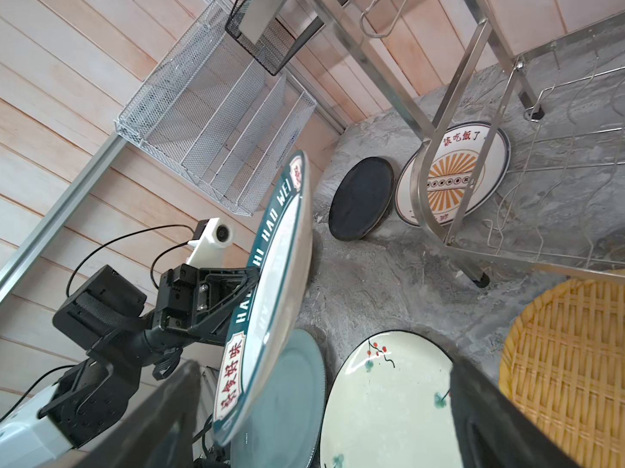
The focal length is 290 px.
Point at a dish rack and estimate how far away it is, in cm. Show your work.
Position in the image: (213, 117)
Edges: (179, 174), (259, 65)
Apparent size = √((259 - 179)² + (174 - 65)²) = 135 px
True size ≈ 29.6 cm
Depth = focal length × true size / apparent size = 290 × 29.6 / 135 = 63.6 cm
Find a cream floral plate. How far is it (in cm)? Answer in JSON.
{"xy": [388, 429], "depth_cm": 30.7}
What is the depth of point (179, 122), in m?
0.62
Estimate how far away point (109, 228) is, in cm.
61.6
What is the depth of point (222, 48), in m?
0.65
